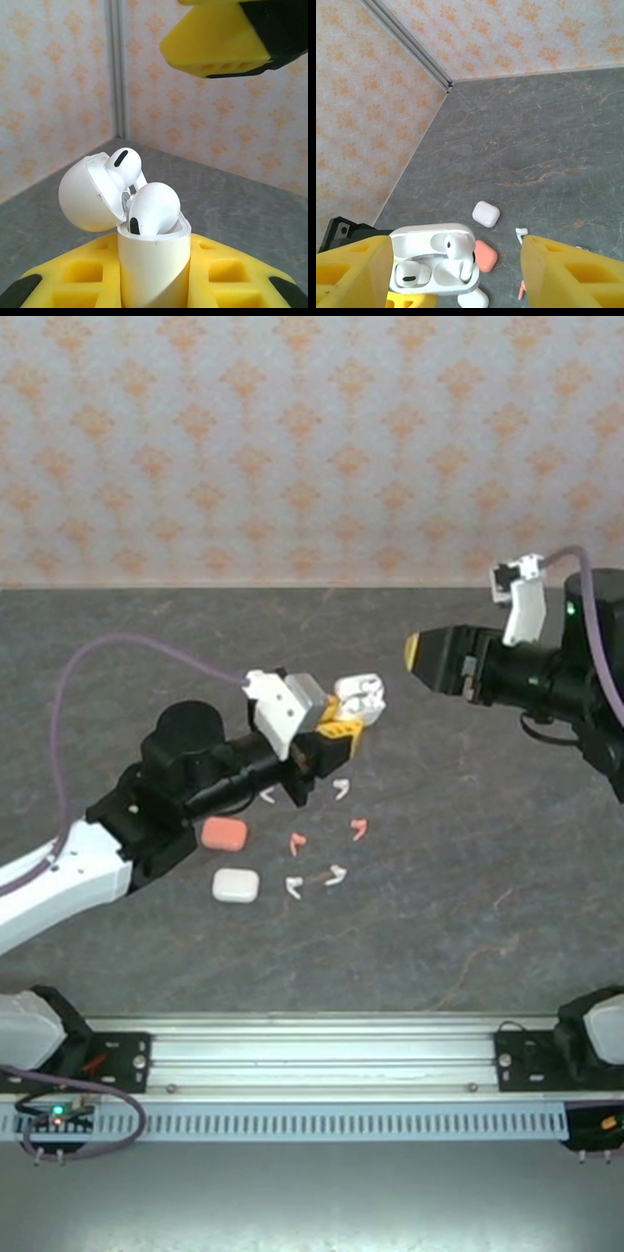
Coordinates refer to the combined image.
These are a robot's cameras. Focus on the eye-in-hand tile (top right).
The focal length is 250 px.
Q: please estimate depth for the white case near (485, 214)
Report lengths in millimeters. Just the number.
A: 518
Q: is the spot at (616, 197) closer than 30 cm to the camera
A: no
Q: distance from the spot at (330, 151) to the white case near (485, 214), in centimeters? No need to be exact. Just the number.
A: 50
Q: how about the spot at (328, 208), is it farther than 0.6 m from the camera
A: yes
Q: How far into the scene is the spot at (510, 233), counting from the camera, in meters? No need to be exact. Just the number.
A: 0.49
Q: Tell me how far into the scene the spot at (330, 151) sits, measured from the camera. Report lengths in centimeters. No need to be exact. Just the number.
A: 71
